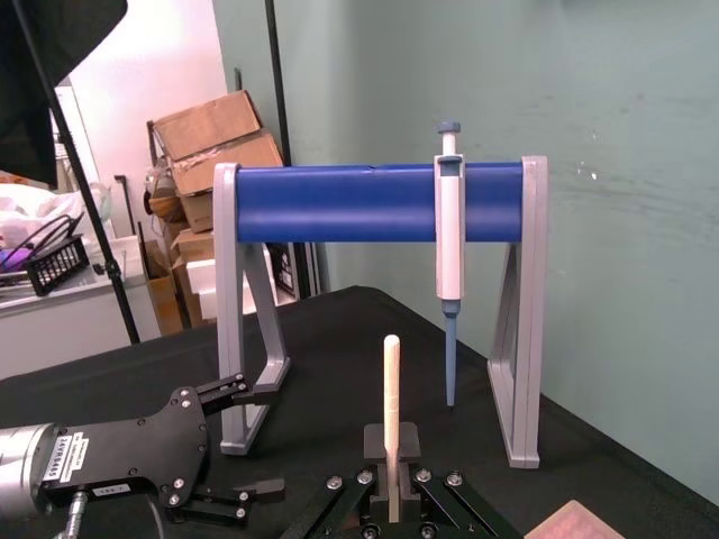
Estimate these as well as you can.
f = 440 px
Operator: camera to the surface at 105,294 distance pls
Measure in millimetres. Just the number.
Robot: 1074
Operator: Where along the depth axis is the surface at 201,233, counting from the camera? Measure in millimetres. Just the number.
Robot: 1722
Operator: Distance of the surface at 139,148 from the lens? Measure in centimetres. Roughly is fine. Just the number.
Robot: 229
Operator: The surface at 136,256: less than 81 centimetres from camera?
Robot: No.
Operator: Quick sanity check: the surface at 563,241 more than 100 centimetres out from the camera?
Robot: No.
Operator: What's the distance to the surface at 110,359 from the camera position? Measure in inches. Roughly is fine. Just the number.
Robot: 24
